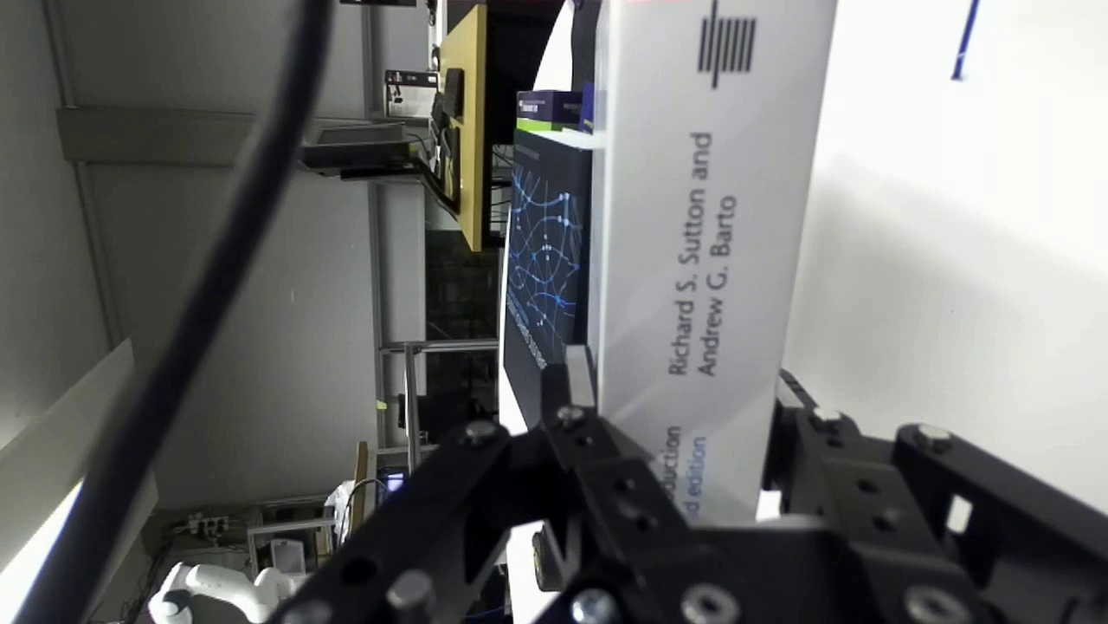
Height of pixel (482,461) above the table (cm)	18
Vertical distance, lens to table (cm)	20
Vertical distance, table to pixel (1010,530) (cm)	10
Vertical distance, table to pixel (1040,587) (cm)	10
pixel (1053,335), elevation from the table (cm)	0
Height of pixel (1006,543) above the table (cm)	10
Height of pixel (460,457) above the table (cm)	18
